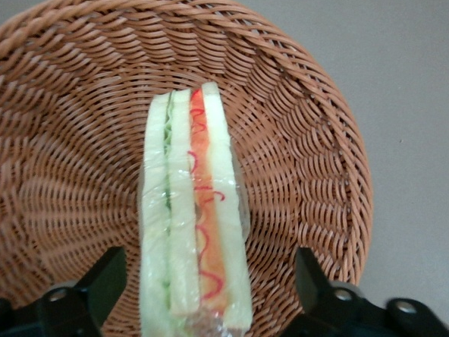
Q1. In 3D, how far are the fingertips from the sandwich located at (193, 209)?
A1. About 3.7 centimetres

